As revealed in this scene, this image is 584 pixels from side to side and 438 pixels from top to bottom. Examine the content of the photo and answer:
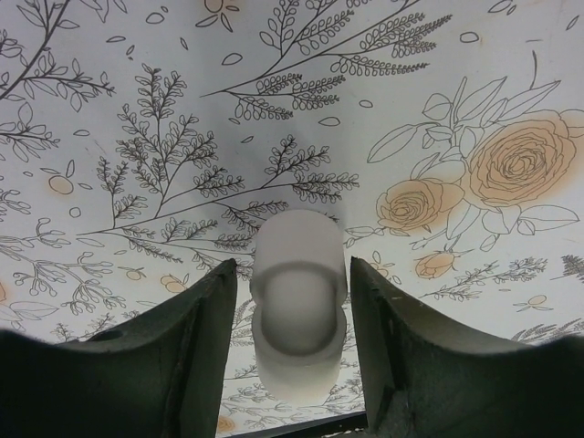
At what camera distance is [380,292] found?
0.343 feet

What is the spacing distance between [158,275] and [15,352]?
145 millimetres

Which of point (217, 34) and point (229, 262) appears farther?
point (229, 262)

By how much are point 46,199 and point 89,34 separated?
0.073 m

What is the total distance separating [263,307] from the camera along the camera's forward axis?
0.121 m

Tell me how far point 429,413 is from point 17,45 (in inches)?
5.69

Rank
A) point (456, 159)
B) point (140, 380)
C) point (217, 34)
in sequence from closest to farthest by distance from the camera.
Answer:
point (140, 380) → point (217, 34) → point (456, 159)

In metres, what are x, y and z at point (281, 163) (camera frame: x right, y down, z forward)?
(-0.006, -0.021, 0.132)

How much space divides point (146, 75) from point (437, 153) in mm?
102

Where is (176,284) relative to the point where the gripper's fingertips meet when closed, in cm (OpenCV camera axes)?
(-5.8, 1.2, 2.8)

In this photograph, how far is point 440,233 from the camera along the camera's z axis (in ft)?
0.505

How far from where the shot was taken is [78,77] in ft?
0.368

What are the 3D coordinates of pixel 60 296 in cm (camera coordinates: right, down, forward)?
(-12.3, 4.0, 18.4)

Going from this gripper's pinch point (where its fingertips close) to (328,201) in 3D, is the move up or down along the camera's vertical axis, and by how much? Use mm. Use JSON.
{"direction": "up", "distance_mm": 27}

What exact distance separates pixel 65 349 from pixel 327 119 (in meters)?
0.101

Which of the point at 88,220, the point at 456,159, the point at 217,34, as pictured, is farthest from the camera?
the point at 88,220

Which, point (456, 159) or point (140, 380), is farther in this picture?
point (456, 159)

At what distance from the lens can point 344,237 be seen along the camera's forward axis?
0.512ft

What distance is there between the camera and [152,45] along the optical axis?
0.347ft

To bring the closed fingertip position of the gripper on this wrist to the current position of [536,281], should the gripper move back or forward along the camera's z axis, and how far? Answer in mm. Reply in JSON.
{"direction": "forward", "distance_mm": 25}

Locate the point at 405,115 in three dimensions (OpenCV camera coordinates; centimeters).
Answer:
(3.6, -3.5, 12.0)

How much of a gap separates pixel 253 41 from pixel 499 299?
0.170 meters

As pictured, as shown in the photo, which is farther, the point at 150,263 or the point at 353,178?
the point at 150,263

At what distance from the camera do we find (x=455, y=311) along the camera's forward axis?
7.48 inches

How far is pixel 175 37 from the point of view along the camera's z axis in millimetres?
104

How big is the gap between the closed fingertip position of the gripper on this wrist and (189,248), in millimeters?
49

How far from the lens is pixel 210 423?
0.329 ft
